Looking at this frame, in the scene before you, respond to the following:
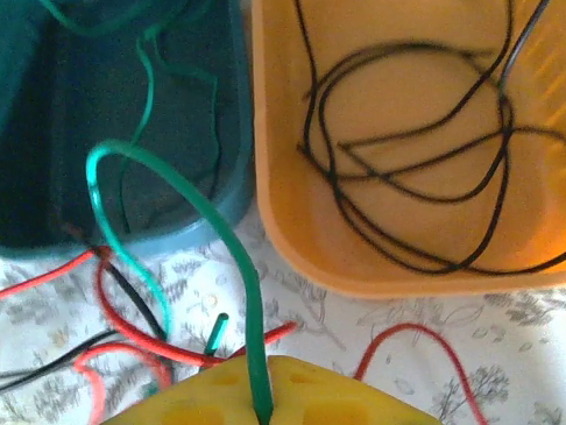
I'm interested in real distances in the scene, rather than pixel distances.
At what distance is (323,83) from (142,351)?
19.6cm

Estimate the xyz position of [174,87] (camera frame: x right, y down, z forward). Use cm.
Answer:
(-7.5, -8.6, 30.8)

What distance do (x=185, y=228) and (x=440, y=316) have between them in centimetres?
13.9

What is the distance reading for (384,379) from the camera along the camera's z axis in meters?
0.235

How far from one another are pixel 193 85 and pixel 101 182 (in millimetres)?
90

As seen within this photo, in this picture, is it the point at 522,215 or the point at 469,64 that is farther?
the point at 469,64

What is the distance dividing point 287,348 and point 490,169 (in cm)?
14.6

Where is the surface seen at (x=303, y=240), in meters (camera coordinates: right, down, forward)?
(0.011, 0.015, 0.246)

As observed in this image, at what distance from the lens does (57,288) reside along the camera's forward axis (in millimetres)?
279

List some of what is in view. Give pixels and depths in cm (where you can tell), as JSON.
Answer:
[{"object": "green cable", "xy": [241, 255]}, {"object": "teal tray", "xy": [232, 104]}, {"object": "orange tray", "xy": [546, 69], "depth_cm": 25.2}]

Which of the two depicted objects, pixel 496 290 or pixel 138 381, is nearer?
pixel 496 290

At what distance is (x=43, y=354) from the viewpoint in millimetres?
267

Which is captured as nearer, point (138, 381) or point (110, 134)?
point (138, 381)

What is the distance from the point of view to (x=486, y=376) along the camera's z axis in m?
0.229

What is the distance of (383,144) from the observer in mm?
271

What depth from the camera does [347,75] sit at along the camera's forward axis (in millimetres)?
290

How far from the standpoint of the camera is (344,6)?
1.005ft

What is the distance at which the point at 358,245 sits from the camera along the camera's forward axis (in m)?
0.254
